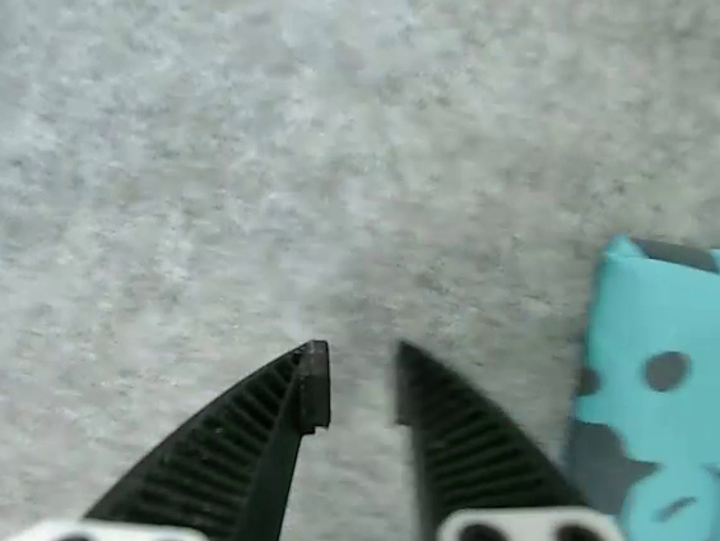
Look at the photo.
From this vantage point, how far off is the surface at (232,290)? 13.5 cm.
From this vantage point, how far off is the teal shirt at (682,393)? 12.6 cm.
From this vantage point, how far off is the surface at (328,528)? 15.4 cm.
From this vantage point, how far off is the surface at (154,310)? 13.5 cm.
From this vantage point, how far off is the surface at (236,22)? 12.0 cm.
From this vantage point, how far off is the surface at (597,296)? 13.7 cm.
